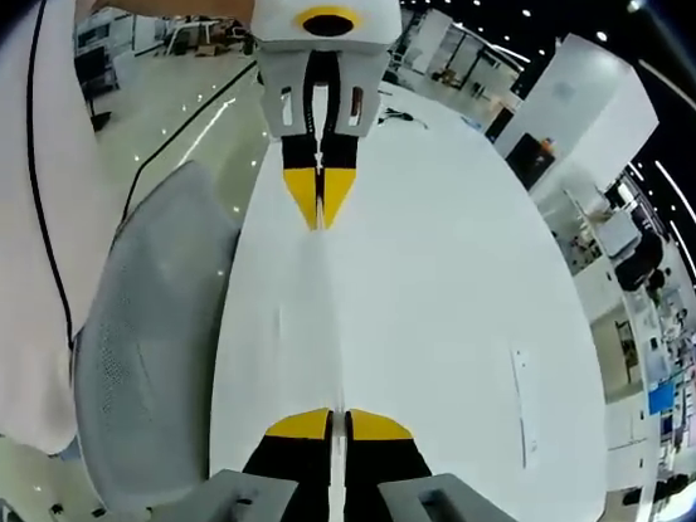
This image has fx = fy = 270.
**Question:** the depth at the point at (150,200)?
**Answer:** About 26.1 cm.

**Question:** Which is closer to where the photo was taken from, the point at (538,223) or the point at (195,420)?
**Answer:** The point at (195,420).

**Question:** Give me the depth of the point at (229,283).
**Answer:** About 37.8 cm.

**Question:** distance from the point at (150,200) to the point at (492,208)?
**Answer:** About 93.3 cm.

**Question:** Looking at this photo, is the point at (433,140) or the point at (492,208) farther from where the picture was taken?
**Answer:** The point at (433,140).

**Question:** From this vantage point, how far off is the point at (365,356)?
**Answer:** About 38.1 cm.

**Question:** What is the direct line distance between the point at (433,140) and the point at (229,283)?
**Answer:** About 97.0 cm.

